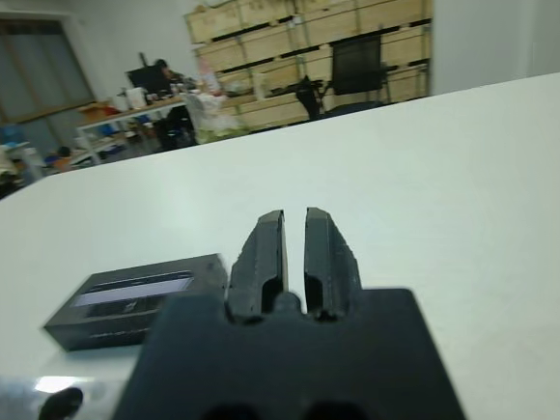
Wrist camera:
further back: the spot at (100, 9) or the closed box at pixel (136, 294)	the spot at (100, 9)
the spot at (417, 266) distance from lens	0.190m
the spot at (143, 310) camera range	0.185m
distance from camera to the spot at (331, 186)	0.337m
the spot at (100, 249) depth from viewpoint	0.340m
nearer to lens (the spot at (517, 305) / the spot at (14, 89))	the spot at (517, 305)
